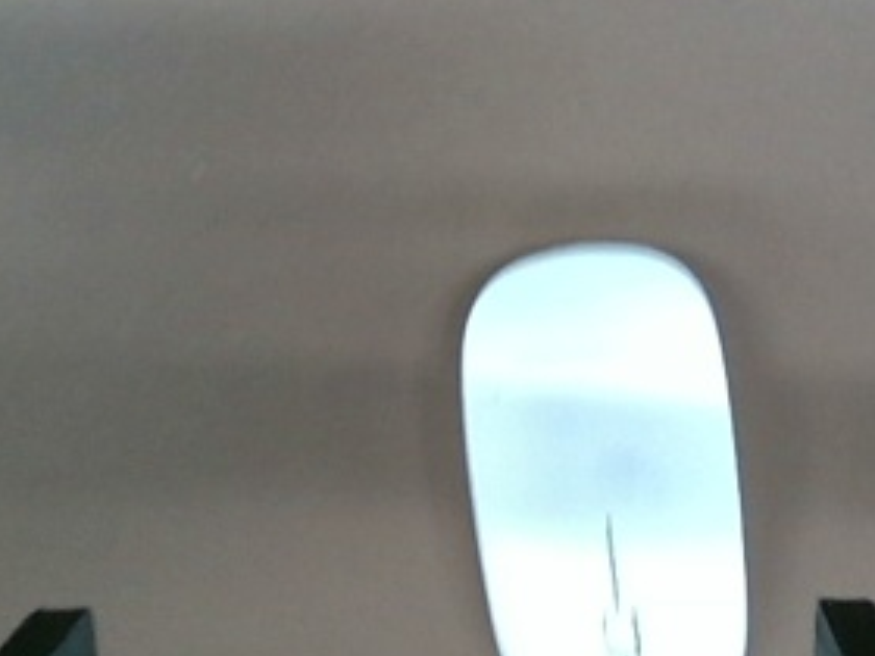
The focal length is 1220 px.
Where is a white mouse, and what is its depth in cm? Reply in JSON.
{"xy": [601, 438], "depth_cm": 26.9}
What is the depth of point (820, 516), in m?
0.282
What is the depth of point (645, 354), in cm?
26.6
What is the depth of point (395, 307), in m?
0.277
